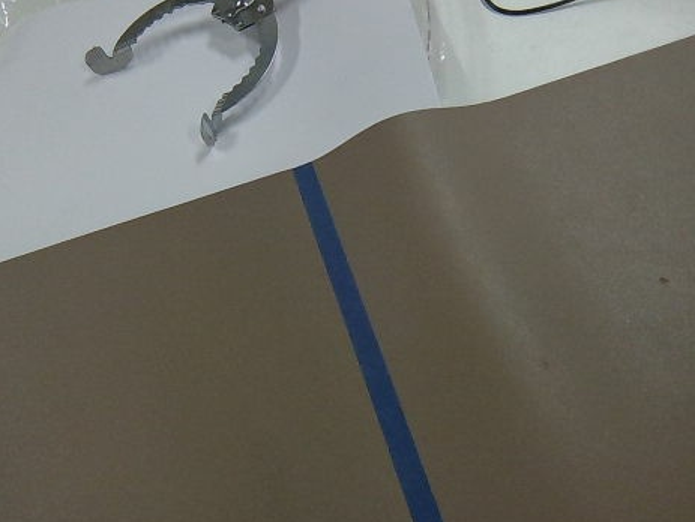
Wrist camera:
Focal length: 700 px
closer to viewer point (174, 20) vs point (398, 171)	point (398, 171)
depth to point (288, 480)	25.7 centimetres
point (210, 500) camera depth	25.8 centimetres
